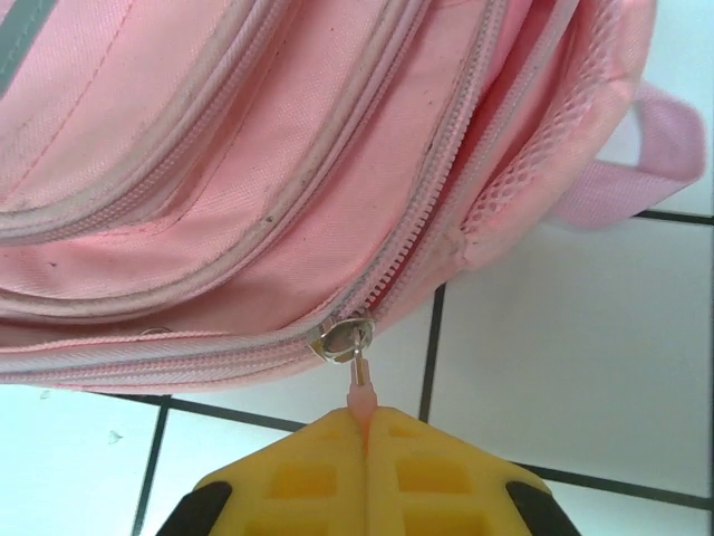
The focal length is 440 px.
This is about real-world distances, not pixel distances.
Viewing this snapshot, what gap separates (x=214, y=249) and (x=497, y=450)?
12.1 cm

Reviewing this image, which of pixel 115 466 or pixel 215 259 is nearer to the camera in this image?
pixel 215 259

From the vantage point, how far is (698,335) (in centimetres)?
15.7

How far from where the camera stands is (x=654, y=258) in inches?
6.43

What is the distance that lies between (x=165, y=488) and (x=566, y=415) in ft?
0.496

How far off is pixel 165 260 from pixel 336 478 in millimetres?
70

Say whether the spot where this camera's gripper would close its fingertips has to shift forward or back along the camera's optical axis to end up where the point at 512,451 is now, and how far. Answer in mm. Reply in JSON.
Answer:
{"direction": "forward", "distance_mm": 63}

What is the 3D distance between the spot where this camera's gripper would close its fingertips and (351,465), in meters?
0.026

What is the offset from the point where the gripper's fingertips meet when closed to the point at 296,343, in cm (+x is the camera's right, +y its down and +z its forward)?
(-1.6, -1.8, 1.2)

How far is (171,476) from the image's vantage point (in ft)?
0.548

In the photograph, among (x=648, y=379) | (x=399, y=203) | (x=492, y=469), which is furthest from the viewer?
(x=648, y=379)

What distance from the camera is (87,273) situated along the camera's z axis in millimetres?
111

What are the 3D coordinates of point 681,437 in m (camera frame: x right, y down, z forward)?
(0.113, 0.057, 0.151)

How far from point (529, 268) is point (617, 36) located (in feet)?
0.275

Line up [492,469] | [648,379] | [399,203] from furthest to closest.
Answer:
[648,379]
[399,203]
[492,469]

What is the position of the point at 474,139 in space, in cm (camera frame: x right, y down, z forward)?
(3.0, -3.4, 11.2)

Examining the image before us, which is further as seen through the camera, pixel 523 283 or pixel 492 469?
pixel 523 283

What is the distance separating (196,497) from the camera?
6.0cm

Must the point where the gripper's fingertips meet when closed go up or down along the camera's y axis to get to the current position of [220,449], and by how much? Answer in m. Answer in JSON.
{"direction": "down", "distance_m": 0.033}

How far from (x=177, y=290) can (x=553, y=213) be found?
0.138 meters

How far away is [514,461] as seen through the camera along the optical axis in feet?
0.510

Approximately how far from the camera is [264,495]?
62 mm

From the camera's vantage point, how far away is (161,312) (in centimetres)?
11.0

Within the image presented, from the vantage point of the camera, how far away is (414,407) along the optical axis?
163mm

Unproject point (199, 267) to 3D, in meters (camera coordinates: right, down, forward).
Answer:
(-0.038, -0.001, 0.105)

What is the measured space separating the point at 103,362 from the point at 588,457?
0.157m
